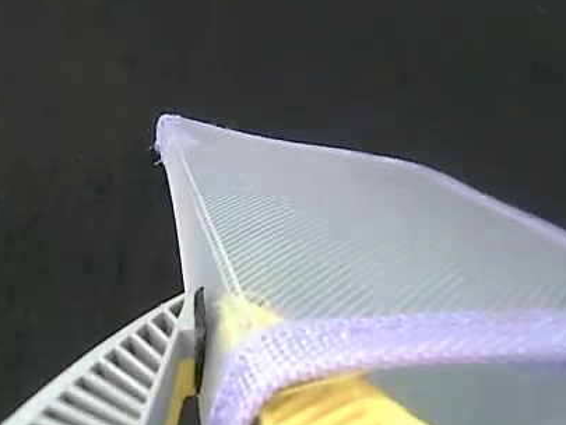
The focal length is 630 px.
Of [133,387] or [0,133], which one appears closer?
[133,387]

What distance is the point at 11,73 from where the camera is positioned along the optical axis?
1.063 feet

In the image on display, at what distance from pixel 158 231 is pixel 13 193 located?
71 millimetres

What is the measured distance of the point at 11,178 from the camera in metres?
0.302

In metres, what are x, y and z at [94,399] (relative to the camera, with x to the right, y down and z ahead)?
(-0.028, 0.027, 0.094)

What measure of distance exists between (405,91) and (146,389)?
278mm

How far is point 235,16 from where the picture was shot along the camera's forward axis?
0.353 metres

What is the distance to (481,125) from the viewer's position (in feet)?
1.120

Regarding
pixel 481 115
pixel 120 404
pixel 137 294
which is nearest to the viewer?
pixel 120 404

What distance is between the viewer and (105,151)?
31.2cm

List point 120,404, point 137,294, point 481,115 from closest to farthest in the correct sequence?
1. point 120,404
2. point 137,294
3. point 481,115

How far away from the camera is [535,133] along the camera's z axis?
0.343 metres

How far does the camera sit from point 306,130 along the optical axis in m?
0.330

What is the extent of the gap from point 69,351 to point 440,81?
234 mm

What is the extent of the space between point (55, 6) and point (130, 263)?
15.6 cm

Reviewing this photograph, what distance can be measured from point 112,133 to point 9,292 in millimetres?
91

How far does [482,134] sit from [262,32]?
0.132 meters

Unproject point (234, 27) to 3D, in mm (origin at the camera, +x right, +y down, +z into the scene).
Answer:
(-27, -103, 350)

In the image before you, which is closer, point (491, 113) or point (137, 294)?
point (137, 294)

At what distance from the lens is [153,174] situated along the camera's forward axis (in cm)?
31.1

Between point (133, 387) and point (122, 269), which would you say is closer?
point (133, 387)

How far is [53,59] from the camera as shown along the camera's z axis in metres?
0.330

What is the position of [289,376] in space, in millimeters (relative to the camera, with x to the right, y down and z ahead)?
(1, 24, 94)
